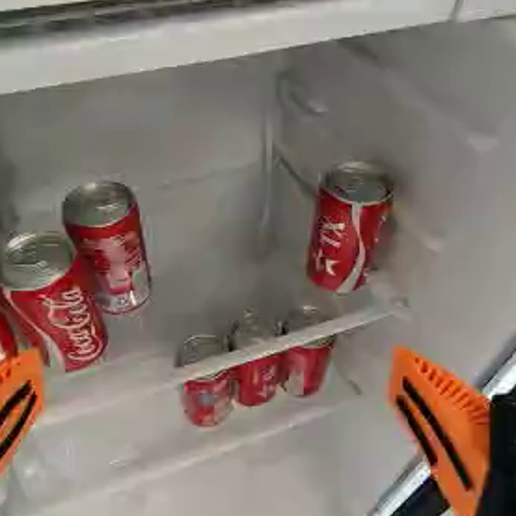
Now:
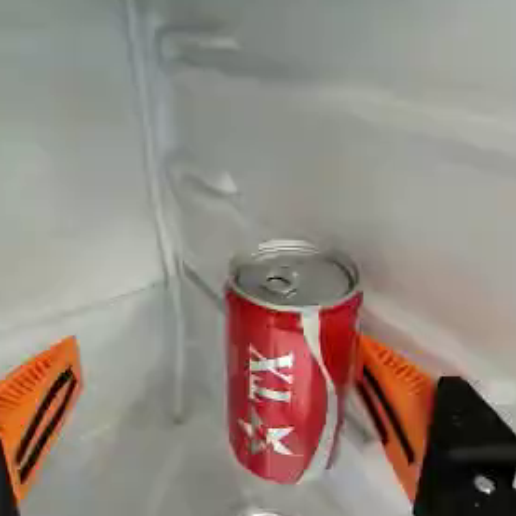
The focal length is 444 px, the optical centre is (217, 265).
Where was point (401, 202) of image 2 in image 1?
[413, 146]
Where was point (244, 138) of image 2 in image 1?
[337, 82]
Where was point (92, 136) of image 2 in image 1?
[231, 58]
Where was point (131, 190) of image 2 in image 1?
[250, 97]
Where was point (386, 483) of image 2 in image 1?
[377, 290]
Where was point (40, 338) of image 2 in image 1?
[180, 191]
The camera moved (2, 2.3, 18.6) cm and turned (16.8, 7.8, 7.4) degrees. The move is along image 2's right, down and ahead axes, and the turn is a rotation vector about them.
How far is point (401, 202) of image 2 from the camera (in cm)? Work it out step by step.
Match in image 1: (413, 146)
Lens distortion: small
Corrected for the turn = (413, 146) rotated by (-16.8, -7.8, -7.4) degrees = (331, 263)
Parallax in x = 331 - 401 = -70 px
Pixels from centre = 331 - 217 = 114 px
Depth = (focal length * move right - pixels from centre * move ahead) / parallax = (444 * 2 - 114 * 18.6) / (-70) = (888 - 2120.4) / (-70) = -1232.4 / (-70) = 17.6 cm
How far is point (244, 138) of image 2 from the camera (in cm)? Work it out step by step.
Match in image 1: (337, 82)
Lens distortion: small
Corrected for the turn = (337, 82) rotated by (-16.8, -7.8, -7.4) degrees = (253, 215)
Parallax in y = 215 - 138 = 77 px
Pixels from centre = 215 - 265 = -50 px
Depth = (focal length * move down - pixels from centre * move ahead) / parallax = (444 * 2.3 - (-50) * 18.6) / 77 = (1021.2 - (-930)) / 77 = 1951.2 / 77 = 25.3 cm
